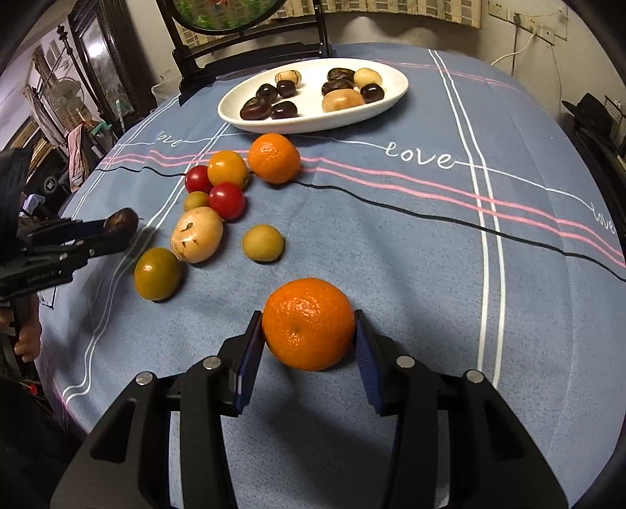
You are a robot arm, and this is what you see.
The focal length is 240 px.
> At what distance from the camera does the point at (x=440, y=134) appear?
199 mm
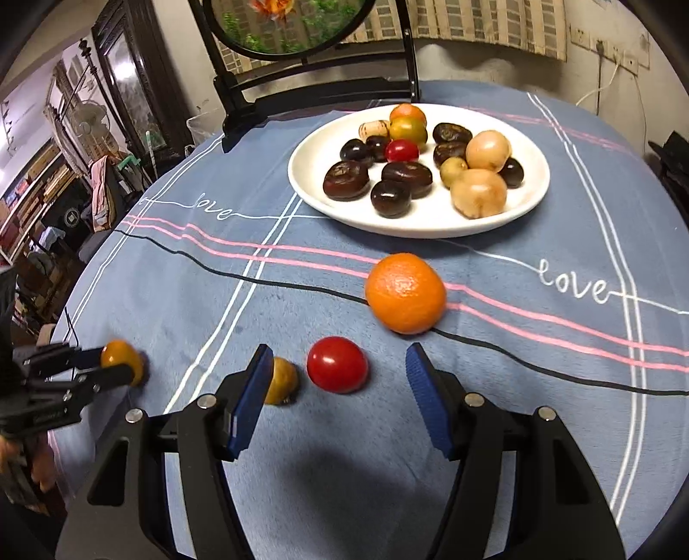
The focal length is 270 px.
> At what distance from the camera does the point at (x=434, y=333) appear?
146 mm
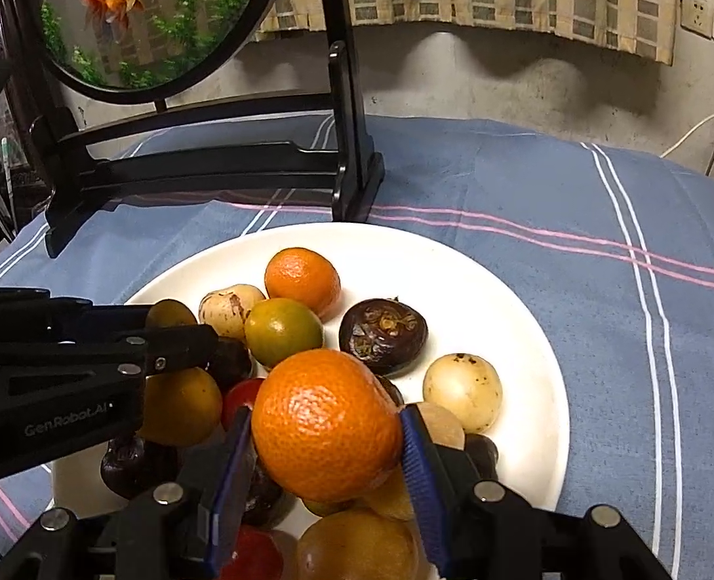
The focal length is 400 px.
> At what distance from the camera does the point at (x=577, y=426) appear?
166 mm
